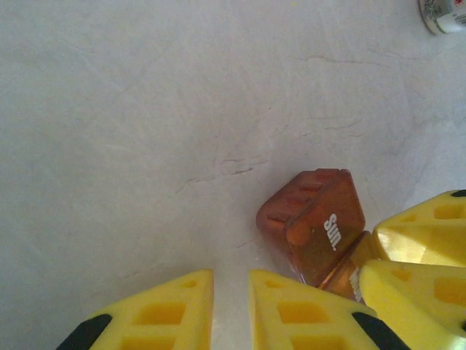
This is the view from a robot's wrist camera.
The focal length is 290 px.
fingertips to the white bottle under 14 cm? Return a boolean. False
